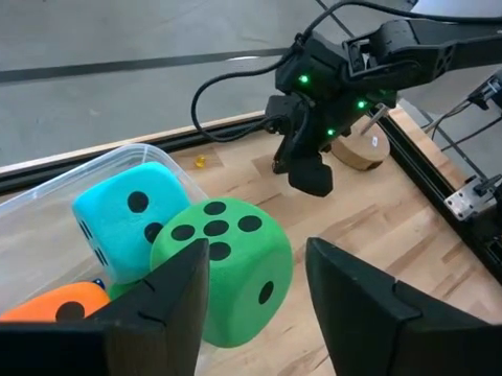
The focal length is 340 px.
Suppose the lens faces south horizontally: is the orange die at 72,302 more to the west or east of the image centre? east
If a text caption were centered exactly between the orange die at 72,302 and the bright green die at 251,251, on which side of the caption would the bright green die at 251,251 be: right or left? right
